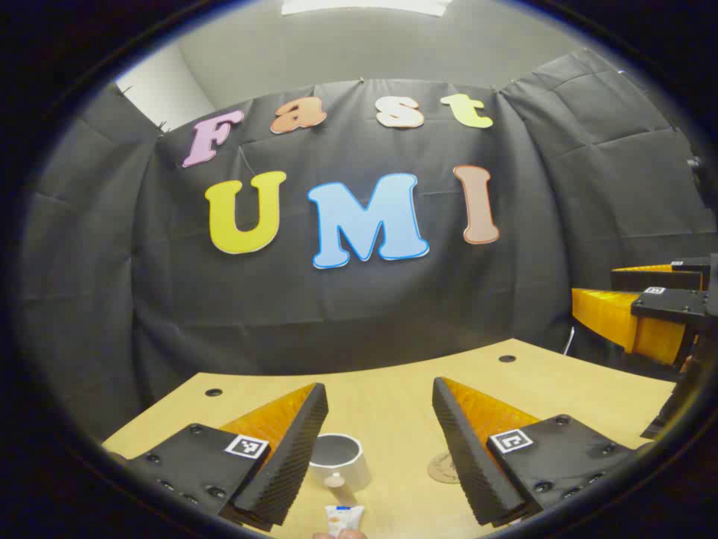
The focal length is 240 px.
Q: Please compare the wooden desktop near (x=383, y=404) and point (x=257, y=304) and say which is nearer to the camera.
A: The wooden desktop near (x=383, y=404).
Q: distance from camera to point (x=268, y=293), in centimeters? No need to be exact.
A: 77 cm.
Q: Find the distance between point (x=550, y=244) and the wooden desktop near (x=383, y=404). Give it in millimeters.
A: 856 mm.
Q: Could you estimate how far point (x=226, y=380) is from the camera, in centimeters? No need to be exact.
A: 60 cm.
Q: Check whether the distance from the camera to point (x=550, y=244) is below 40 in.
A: Yes.
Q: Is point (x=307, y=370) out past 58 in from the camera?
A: No.
